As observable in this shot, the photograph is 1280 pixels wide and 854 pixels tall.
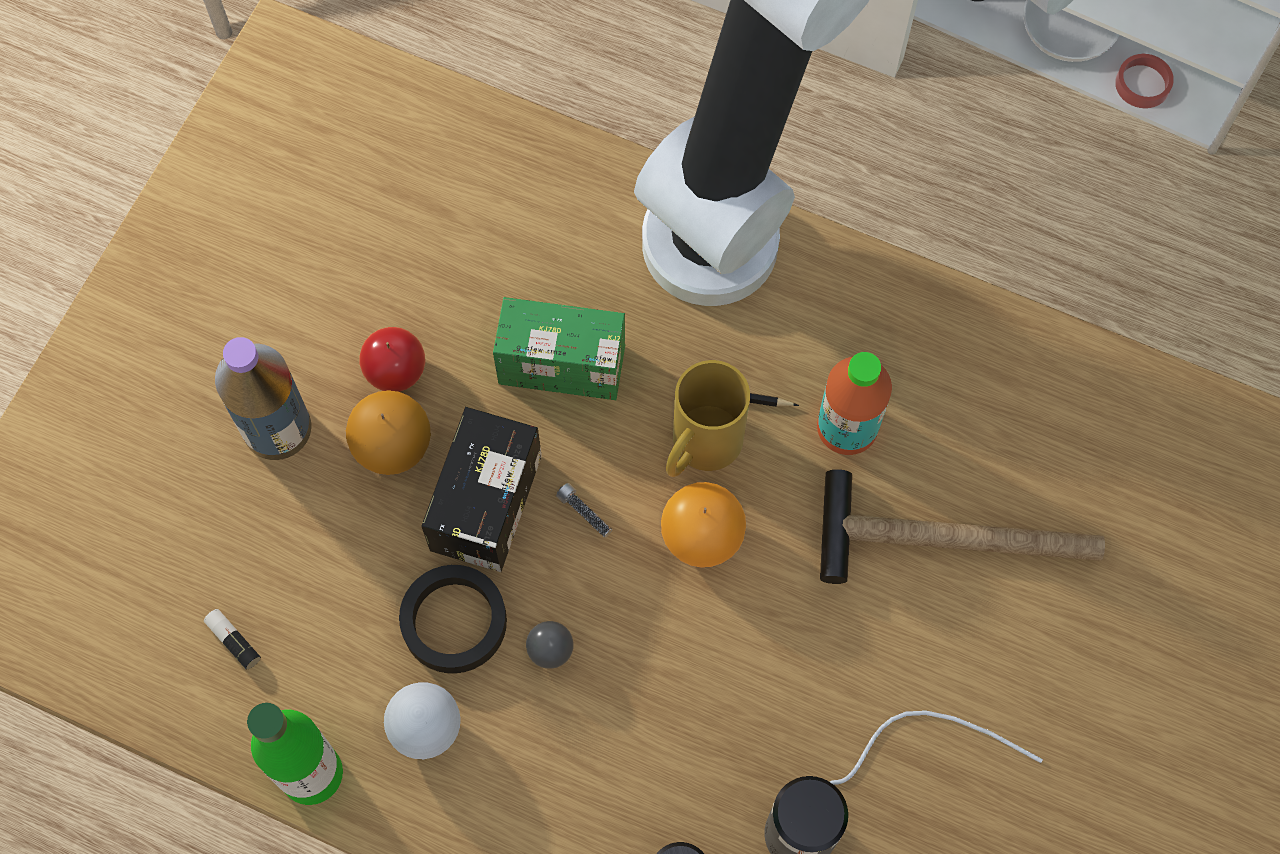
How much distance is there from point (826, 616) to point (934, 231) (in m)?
1.344

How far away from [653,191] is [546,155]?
21.3 centimetres

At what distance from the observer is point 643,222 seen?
6.282 ft

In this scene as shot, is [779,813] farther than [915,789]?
No

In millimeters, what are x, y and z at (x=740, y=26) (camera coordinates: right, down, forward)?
(87, -348, 1598)

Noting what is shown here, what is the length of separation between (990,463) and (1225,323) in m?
1.256

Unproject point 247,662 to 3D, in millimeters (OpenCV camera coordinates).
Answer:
(-375, 225, 1758)

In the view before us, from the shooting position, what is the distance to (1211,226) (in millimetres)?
3008

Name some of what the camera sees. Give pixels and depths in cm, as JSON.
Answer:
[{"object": "hammer", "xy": [931, 534], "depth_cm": 179.8}]

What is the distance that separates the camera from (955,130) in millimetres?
3072

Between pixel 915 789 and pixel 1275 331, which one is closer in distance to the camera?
pixel 915 789

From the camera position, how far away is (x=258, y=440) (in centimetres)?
180.1

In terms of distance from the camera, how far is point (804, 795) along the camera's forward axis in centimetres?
160.9

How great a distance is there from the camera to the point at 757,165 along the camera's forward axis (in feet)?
5.713

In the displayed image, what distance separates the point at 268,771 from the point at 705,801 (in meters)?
0.410

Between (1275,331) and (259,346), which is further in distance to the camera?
(1275,331)

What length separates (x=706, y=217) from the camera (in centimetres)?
178.4

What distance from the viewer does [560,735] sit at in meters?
1.751
